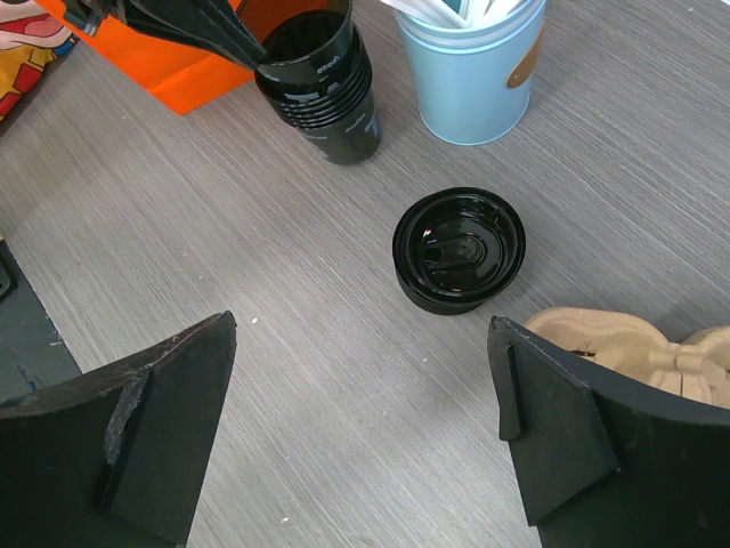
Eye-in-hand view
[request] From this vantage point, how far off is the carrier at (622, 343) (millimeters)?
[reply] 326mm.
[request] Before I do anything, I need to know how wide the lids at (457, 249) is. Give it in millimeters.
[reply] 93mm.
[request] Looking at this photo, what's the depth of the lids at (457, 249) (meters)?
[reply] 0.330m.
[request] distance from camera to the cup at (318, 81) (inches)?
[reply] 12.5in.
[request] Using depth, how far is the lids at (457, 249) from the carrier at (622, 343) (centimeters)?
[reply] 13.9cm.
